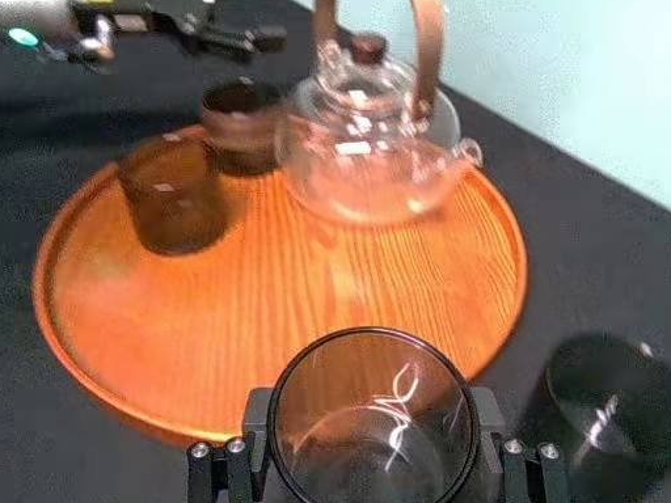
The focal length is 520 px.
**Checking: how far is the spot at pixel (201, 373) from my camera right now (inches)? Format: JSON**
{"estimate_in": 11.5}

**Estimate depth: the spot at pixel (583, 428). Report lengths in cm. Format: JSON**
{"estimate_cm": 27.1}

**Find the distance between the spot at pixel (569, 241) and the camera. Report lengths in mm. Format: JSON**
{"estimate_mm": 385}

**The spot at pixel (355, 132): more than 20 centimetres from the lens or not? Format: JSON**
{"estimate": true}

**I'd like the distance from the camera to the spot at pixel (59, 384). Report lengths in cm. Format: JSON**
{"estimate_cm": 29.1}

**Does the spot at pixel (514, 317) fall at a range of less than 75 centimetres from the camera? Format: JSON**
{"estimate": true}

